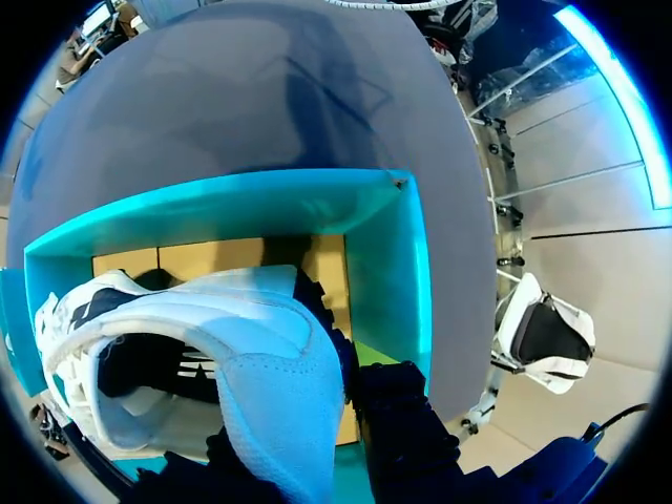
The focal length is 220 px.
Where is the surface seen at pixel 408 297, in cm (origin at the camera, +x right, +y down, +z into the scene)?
(3.8, 2.1, 10.8)

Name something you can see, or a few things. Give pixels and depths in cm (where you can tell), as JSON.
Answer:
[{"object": "white shoe", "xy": [211, 358]}, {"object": "shoebox", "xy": [253, 205], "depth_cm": 10.9}]

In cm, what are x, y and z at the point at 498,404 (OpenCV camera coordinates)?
(130.4, 117.3, 109.6)

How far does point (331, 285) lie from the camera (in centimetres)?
22.9

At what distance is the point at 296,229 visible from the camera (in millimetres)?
198

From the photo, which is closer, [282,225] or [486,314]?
[282,225]

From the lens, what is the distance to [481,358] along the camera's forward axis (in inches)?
10.79

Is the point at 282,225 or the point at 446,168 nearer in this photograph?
the point at 282,225

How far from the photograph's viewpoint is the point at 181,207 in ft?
0.298

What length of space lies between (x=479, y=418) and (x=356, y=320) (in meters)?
2.032

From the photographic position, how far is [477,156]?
0.911 ft

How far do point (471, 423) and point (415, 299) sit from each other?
6.813 ft

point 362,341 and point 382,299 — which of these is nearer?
point 382,299

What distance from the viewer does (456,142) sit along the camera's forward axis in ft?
0.885

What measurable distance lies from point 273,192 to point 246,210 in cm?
3.3

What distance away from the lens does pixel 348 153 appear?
0.783ft

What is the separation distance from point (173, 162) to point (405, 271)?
0.918ft

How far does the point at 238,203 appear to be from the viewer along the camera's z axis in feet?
0.334
